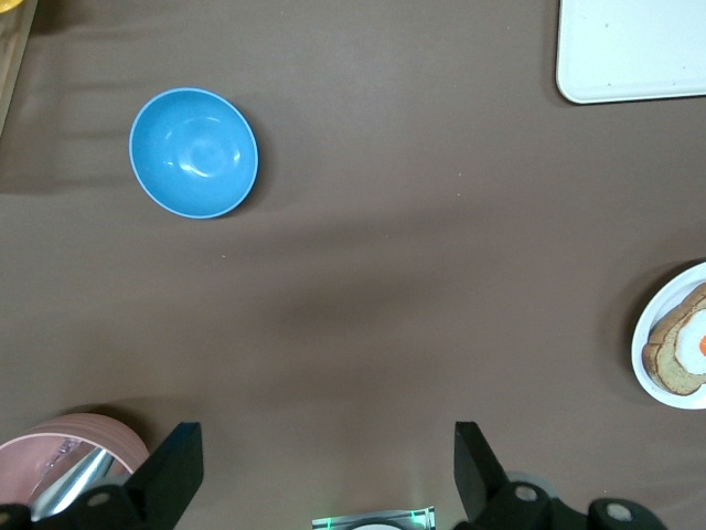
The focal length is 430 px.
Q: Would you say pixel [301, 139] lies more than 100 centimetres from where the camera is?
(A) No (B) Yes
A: (A) No
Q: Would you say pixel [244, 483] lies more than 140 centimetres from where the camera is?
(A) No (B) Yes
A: (A) No
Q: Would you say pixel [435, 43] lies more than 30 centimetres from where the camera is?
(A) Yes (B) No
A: (A) Yes
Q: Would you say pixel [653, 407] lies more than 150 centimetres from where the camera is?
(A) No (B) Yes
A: (A) No
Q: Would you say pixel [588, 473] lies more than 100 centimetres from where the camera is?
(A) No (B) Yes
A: (A) No
